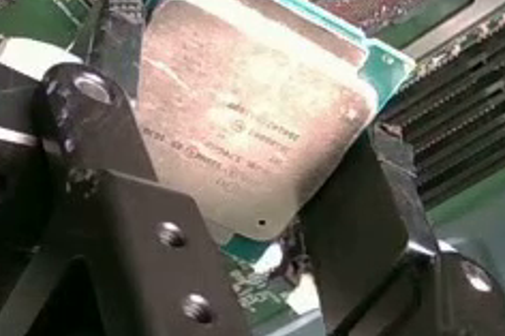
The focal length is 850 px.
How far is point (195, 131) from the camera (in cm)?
14.5
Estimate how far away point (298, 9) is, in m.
0.14
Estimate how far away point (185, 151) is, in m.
0.15
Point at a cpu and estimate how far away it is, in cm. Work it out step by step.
Pixel: (253, 107)
Opposite edges: (142, 51), (336, 163)
Apparent span = sqrt((336 - 142)^2 + (163 - 51)^2) = 224 px
Actual span: about 3.9 cm
Distance from the camera = focal length * actual span / apparent span = 850 * 3.9 / 224 = 14.8 cm
